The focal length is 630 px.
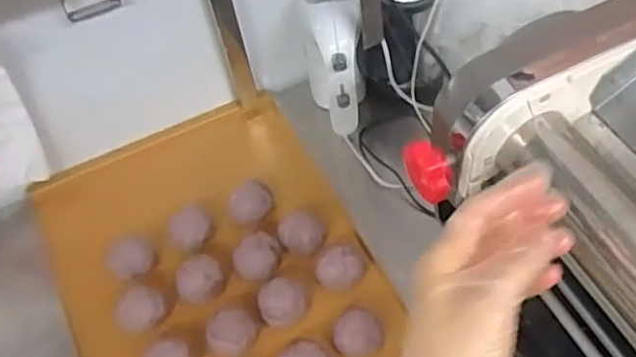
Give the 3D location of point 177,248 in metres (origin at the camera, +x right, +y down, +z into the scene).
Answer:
(-0.165, 0.084, 0.783)

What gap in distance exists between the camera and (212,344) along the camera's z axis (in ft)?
2.220

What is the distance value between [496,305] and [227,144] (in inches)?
25.80

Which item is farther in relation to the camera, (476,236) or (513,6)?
(513,6)

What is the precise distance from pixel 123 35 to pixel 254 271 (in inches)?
12.15

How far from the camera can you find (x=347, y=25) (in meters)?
0.721

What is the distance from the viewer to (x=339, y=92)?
29.95 inches

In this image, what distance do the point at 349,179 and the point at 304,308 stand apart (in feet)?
0.952

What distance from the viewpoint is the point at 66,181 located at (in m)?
0.837

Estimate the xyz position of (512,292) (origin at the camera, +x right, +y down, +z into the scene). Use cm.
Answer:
(9.2, 5.4, 28.6)

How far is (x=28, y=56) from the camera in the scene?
0.697 metres

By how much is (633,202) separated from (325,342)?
0.400 m

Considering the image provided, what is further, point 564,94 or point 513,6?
point 513,6

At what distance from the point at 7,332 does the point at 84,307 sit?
0.193m

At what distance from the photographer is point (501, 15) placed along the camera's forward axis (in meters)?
0.808

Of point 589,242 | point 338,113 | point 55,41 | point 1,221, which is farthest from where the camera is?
point 1,221

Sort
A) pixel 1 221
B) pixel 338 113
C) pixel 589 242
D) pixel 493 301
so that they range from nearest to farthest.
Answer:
1. pixel 493 301
2. pixel 589 242
3. pixel 338 113
4. pixel 1 221

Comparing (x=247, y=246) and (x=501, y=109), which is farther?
(x=247, y=246)

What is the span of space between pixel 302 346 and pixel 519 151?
332mm

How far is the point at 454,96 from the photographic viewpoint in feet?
1.413

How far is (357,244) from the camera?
2.454 feet

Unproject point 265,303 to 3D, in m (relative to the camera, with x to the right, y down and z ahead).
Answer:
(-0.054, 0.133, 0.687)

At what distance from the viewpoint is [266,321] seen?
0.691 m
